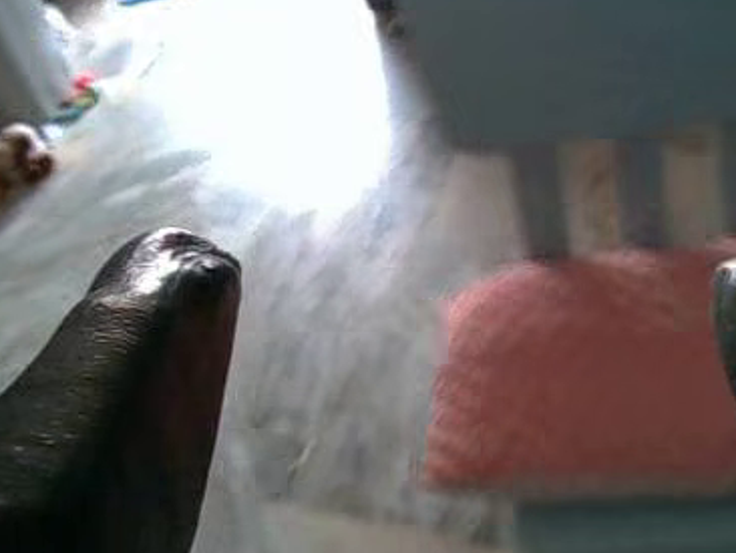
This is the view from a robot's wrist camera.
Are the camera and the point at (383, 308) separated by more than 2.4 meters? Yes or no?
No.

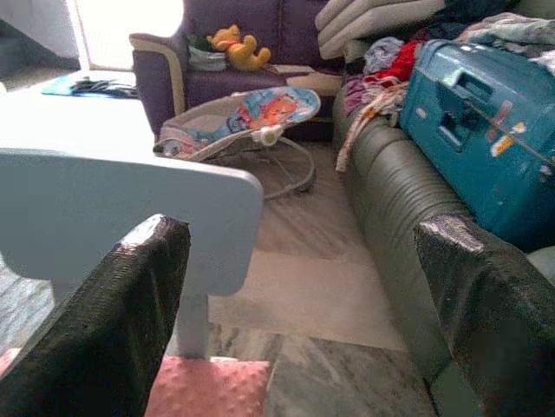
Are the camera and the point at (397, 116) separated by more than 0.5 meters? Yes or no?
Yes.

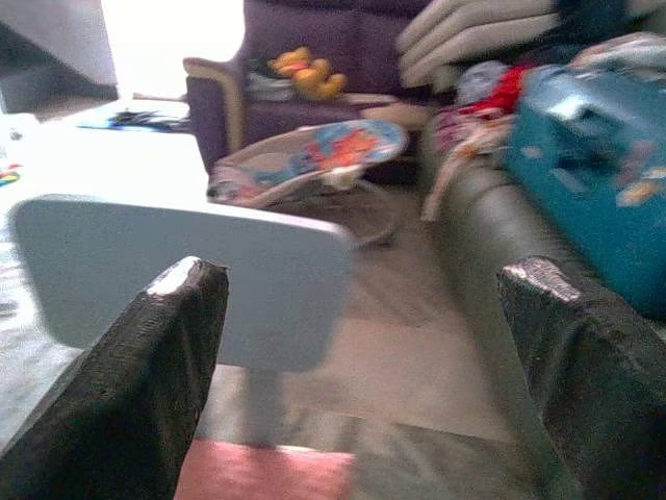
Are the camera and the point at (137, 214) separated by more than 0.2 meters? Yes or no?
Yes.

